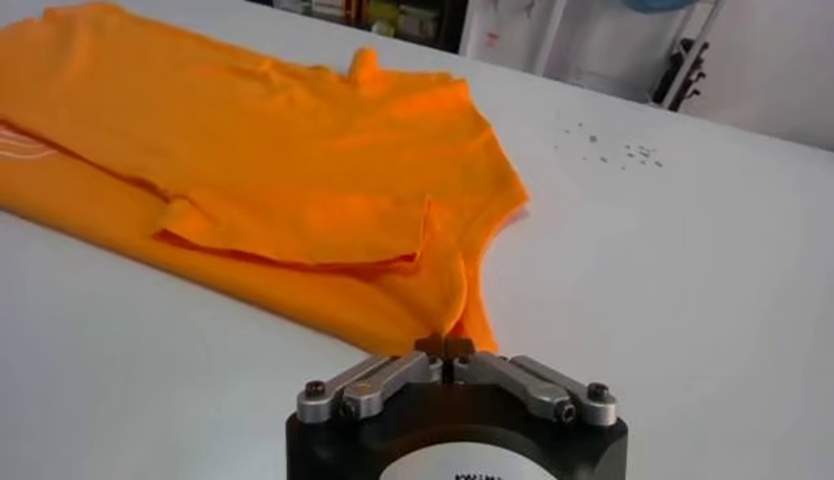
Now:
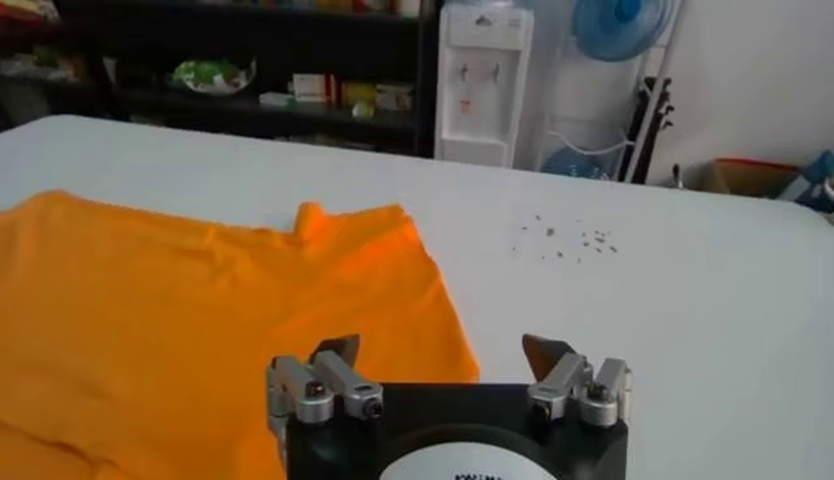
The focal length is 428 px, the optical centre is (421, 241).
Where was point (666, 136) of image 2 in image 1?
[691, 104]
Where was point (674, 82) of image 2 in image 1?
[709, 50]
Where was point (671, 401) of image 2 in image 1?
[714, 300]
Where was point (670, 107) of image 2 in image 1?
[702, 74]
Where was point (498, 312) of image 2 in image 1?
[538, 198]
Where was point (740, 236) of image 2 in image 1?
[786, 175]
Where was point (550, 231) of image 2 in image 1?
[593, 138]
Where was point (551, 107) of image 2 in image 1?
[579, 58]
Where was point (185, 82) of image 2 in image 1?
out of view
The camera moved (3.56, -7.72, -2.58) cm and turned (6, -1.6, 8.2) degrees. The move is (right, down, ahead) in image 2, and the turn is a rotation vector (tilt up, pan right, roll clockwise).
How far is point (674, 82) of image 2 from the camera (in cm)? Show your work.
Same point in image 1: (709, 50)
Lens distortion: small
Without the rotation = (709, 50) rotated by (-6, 1.6, -8.2) degrees = (687, 60)
Shift in y = 60 - 82 = -22 px
Pixels from centre = 60 - 241 = -181 px
Depth = (focal length × move down - pixels from centre × move ahead) / shift = (428 × (-7.72) - (-181) × (-2.58)) / (-22) = (-3304.16 - 466.98) / (-22) = -3771.14 / (-22) = 171.4 cm
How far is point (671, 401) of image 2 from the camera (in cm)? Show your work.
Same point in image 1: (714, 300)
Lens distortion: small
Without the rotation = (714, 300) rotated by (-6, 1.6, -8.2) degrees = (745, 303)
Shift in y = 303 - 401 = -98 px
Pixels from centre = 303 - 241 = 62 px
Depth = (focal length × move down - pixels from centre × move ahead) / shift = (428 × (-7.72) - 62 × (-2.58)) / (-98) = (-3304.16 - (-159.96)) / (-98) = -3144.2 / (-98) = 32.1 cm
